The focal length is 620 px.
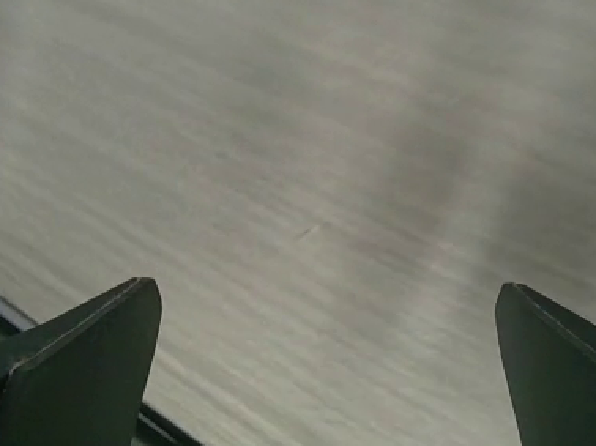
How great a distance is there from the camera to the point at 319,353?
0.248 metres

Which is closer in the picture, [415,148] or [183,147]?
[415,148]

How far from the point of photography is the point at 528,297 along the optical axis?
0.131 m

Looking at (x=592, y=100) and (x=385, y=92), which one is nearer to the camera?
(x=592, y=100)

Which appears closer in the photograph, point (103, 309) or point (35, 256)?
point (103, 309)

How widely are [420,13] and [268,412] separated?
171mm

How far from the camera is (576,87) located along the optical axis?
18.9 centimetres

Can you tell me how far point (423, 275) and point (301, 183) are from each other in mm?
59

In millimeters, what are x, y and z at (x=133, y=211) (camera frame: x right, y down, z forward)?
(-75, -5, 286)

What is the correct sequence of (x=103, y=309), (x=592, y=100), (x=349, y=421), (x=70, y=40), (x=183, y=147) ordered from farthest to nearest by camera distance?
(x=70, y=40) → (x=183, y=147) → (x=349, y=421) → (x=592, y=100) → (x=103, y=309)

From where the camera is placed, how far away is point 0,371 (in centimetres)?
9.2

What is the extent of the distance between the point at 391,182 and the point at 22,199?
199mm

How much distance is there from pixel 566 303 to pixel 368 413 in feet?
0.290

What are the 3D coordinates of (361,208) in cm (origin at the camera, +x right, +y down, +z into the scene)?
(2.4, -0.5, 23.1)

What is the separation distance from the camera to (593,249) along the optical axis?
0.633ft

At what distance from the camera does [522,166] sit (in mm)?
200

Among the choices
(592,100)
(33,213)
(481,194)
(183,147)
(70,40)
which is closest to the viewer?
(592,100)

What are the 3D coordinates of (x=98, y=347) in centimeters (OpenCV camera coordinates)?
(-3.7, 2.3, 11.7)

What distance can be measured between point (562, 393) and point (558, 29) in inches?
5.05

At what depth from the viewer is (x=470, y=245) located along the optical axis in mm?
212

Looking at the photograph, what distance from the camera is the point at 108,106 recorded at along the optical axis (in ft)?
0.933

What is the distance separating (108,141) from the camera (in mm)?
287

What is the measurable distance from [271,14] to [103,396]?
166 mm
